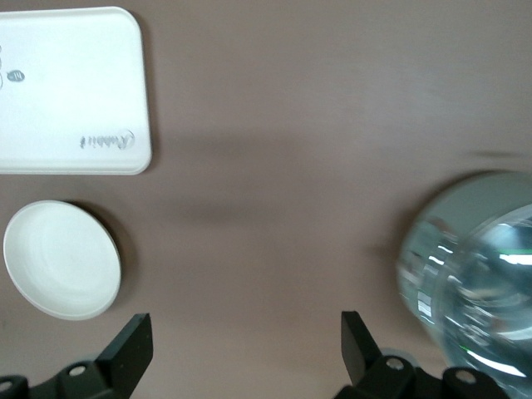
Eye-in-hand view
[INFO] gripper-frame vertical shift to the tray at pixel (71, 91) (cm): up by 17.8
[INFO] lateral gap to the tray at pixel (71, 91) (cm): left by 26.2
